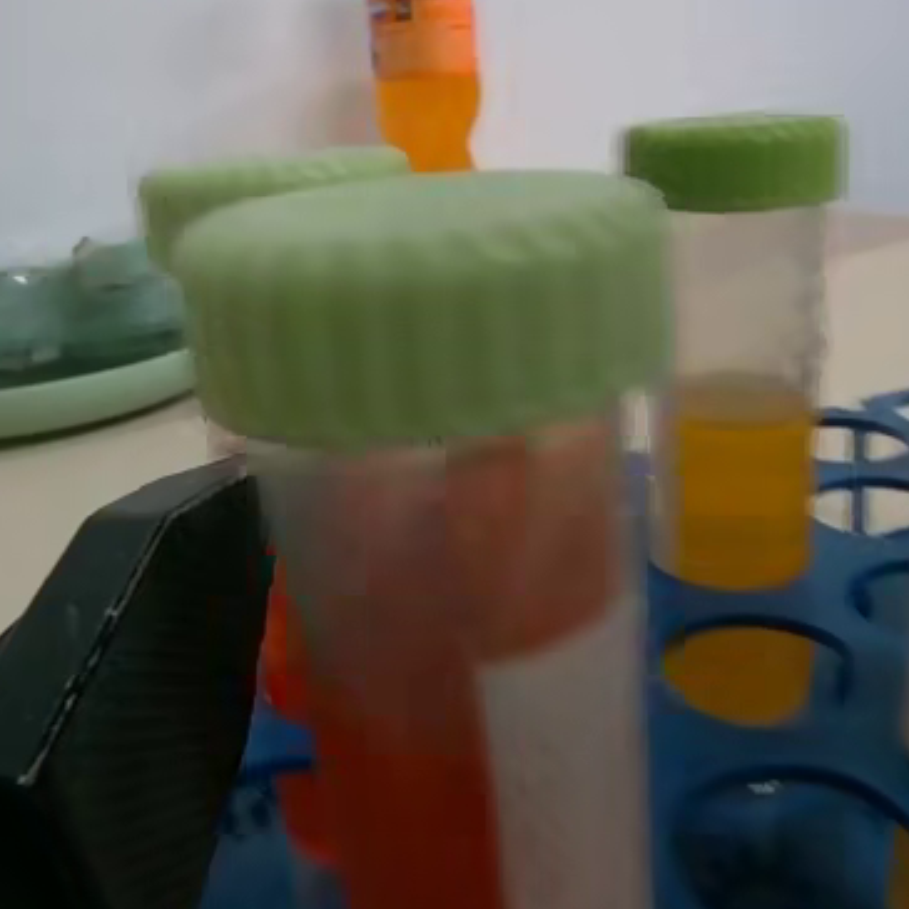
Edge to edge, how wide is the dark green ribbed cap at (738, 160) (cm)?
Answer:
1.5
